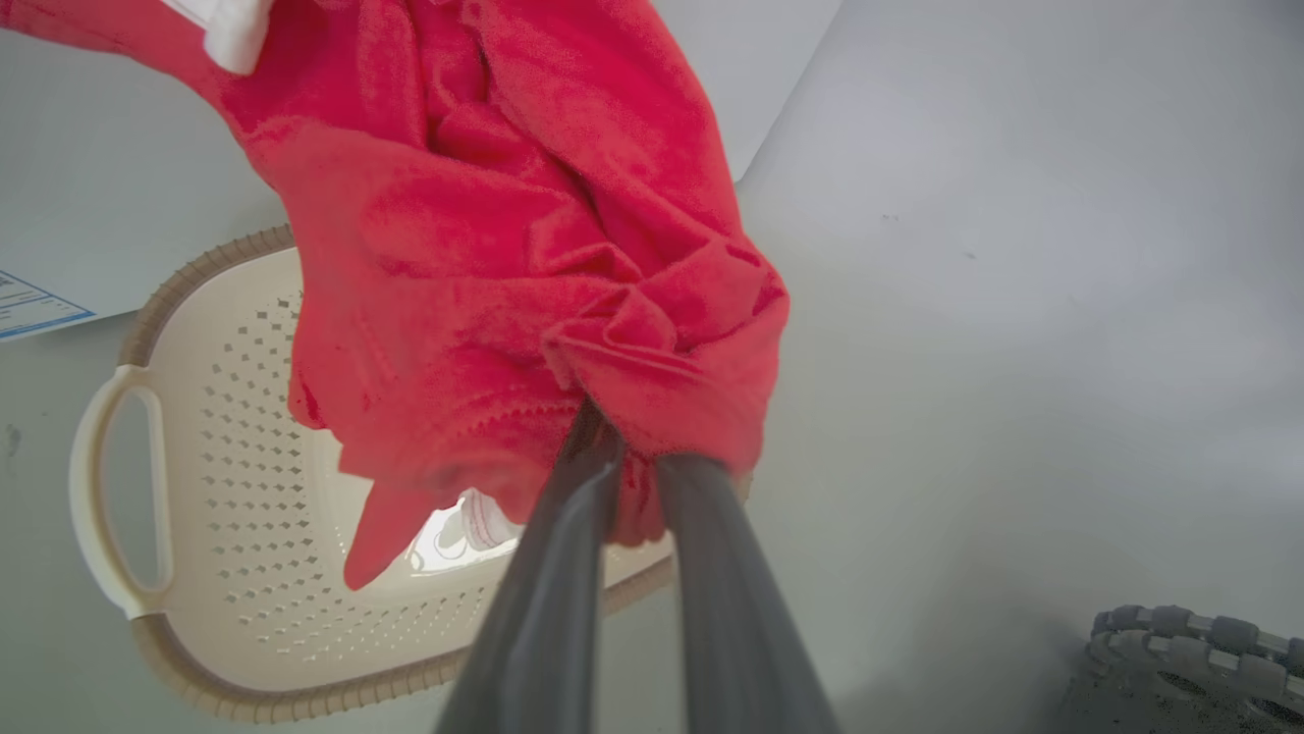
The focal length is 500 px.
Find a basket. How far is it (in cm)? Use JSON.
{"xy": [246, 408], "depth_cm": 27.8}
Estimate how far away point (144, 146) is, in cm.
25.1
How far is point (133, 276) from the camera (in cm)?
34.2
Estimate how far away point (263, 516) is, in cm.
27.0
